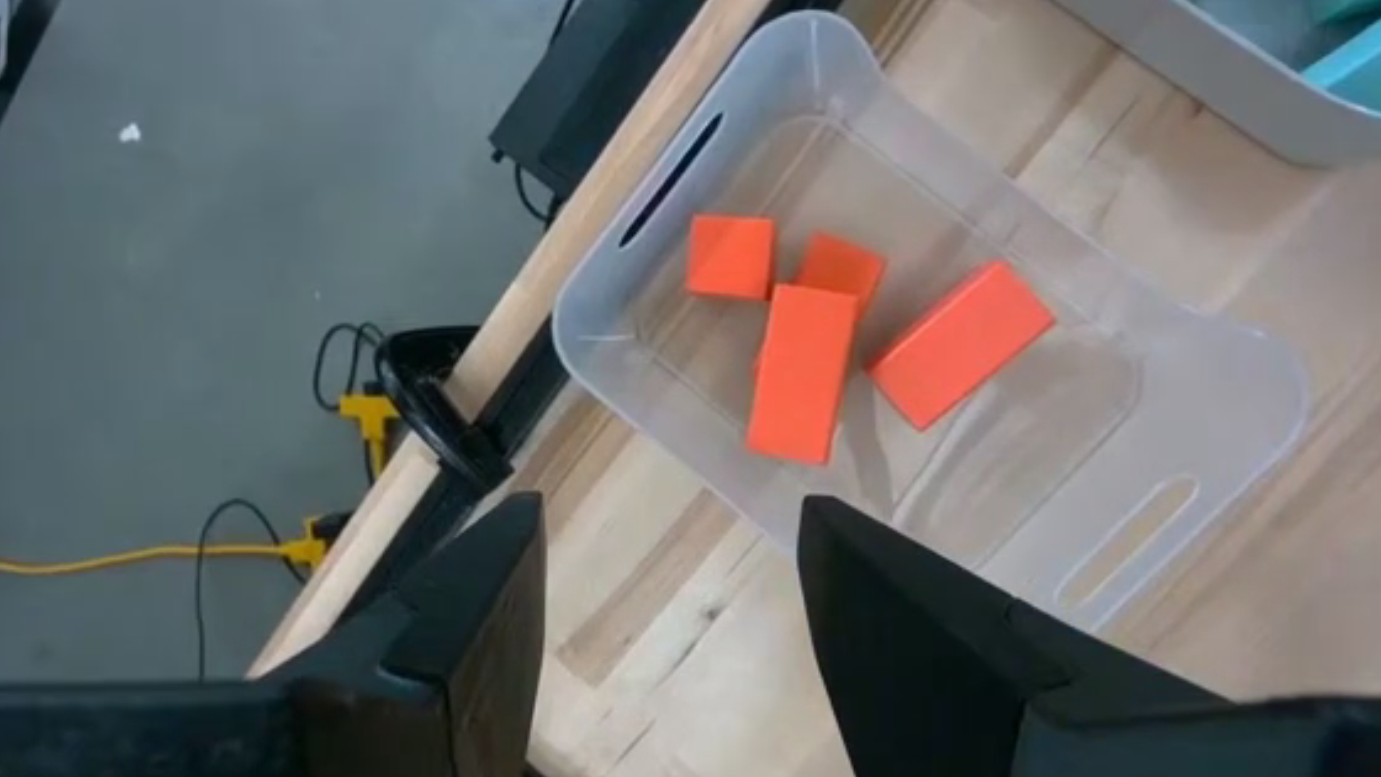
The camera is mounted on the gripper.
Please estimate the real-world length of the red-orange block near 992,316, taking its longest visible dimension. In millimetres, please. No need to be exact. Just the number.

60

Exceeds 20 millimeters in width: the red-orange block near 992,316?

yes

how far away is the light blue block near 1360,72 from the camera in this shot
In millimetres, please. No need to be exact. Just the number.

248

